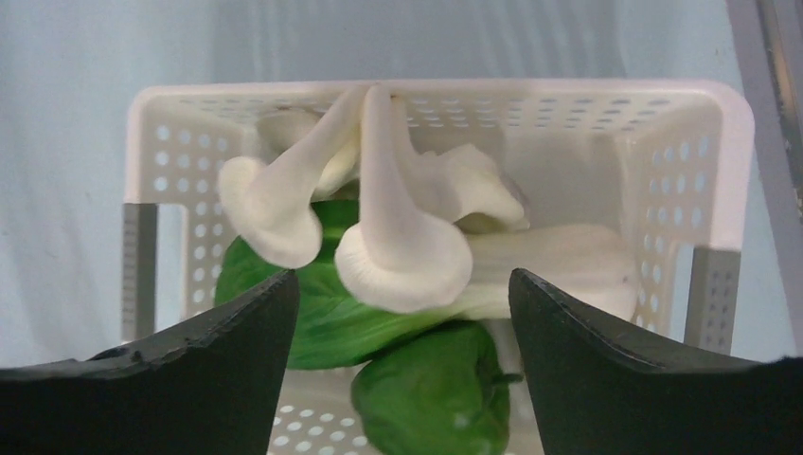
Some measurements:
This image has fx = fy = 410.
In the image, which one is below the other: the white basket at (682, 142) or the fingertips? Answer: The fingertips
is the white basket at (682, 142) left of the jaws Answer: Nope
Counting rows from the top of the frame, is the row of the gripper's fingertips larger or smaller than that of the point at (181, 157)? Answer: Larger
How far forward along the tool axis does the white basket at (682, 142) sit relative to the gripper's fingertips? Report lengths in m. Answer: About 0.067 m
